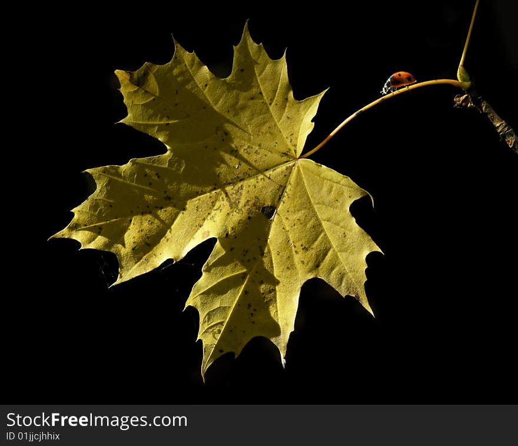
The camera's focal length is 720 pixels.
Q: What would the leaf stem seen at x=381, y=100 measure tip to tip? Roughly is fine. Don't use digits.
A: Four centimetres
Q: what depth is the leaf stem seen at x=381, y=100 at
Roughly is fine. Don't use digits.
A: Fourteen centimetres
Q: From this vantage point, how far off is the red ladybug shell seen at x=398, y=81? Roughly is fine. Don't use digits.
A: Fifteen centimetres
